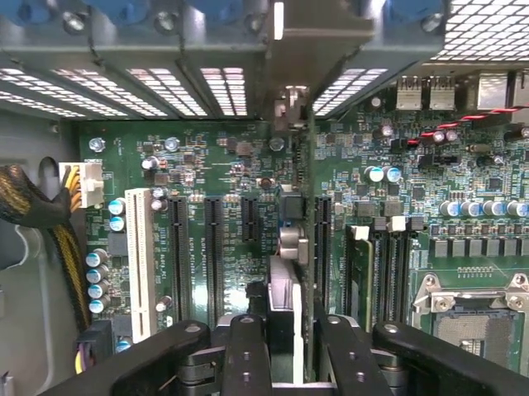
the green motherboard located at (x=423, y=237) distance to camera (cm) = 19.3
